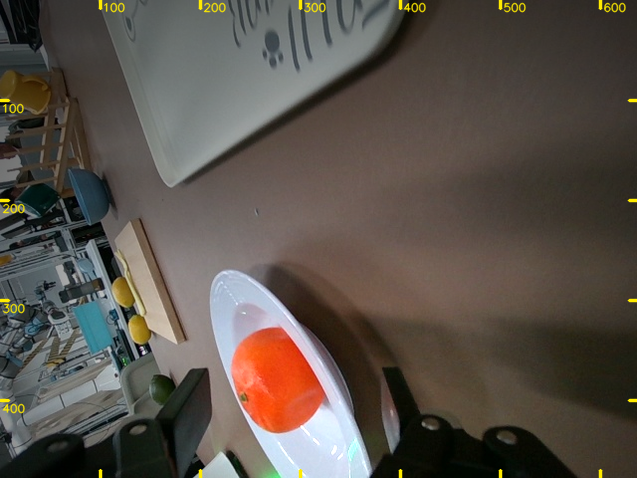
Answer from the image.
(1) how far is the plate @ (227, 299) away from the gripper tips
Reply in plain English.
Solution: The distance from the fingertips to the plate @ (227, 299) is 177 millimeters.
